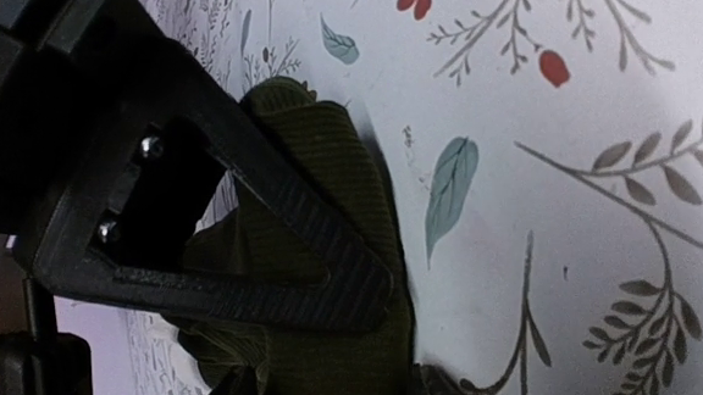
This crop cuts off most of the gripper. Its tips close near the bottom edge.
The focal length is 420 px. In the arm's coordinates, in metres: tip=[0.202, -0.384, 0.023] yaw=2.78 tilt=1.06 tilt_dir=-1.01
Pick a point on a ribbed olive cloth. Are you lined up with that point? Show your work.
Ribbed olive cloth: at (333, 388)
Where the gripper would land, going straight down: (333, 384)
Gap right in the picture: about 0.003 m
Gap up in the picture: about 0.000 m
Picture right, in the arm's axes = (cos(yaw), sin(yaw)) = (cos(2.78), sin(2.78)) = (-0.935, 0.354)
Picture up, in the arm's axes = (-sin(yaw), cos(yaw)) = (-0.354, -0.935)
Move = gap right * picture right + gap up * picture up = 0.003 * (-0.935, 0.354) + 0.000 * (-0.354, -0.935) = (-0.003, 0.001) m
Target = tip + move = (0.202, -0.384) + (-0.003, 0.001) = (0.199, -0.383) m
Length of the move = sqrt((-0.003)^2 + 0.001^2) = 0.003 m
Lined up (within 0.02 m)? 0.003 < 0.02, so yes
